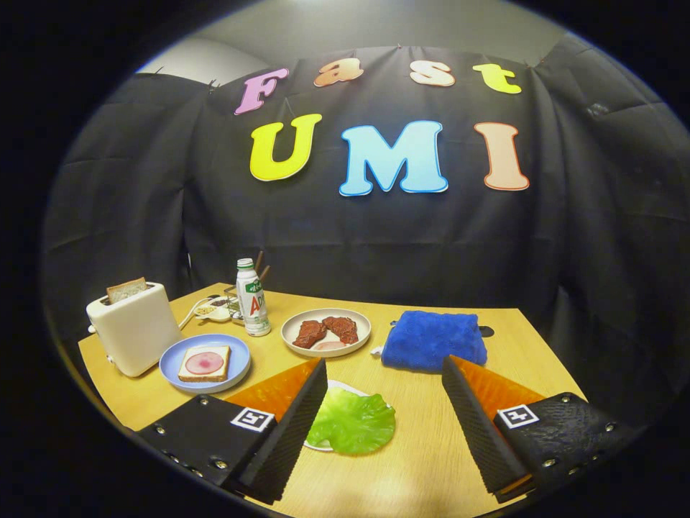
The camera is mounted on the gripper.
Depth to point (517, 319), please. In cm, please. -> ~48.6cm
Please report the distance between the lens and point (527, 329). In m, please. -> ~0.425m
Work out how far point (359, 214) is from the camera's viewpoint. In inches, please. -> ~29.4in
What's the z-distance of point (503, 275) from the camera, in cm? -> ~63.9cm
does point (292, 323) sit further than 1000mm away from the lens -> no
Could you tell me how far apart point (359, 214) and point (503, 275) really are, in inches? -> ~21.3in
